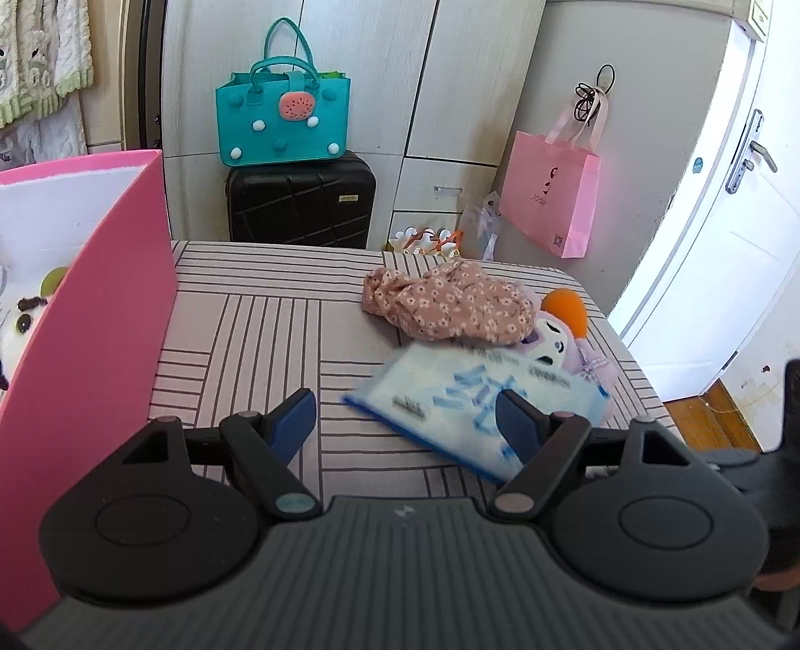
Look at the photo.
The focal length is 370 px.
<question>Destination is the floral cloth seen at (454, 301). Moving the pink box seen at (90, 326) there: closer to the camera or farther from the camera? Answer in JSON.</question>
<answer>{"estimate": "farther"}</answer>
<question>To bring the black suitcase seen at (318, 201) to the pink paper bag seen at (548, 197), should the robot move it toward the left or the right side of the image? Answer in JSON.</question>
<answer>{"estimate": "right"}</answer>
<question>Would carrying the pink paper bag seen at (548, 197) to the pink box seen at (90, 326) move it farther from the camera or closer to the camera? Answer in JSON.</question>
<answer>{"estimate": "closer"}</answer>
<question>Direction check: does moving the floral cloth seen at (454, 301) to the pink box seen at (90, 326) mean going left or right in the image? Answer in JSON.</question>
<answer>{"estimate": "left"}</answer>
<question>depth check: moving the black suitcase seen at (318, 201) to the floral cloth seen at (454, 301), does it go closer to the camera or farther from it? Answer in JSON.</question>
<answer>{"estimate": "closer"}</answer>
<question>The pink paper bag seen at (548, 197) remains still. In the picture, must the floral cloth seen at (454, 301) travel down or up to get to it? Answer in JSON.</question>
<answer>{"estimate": "up"}</answer>
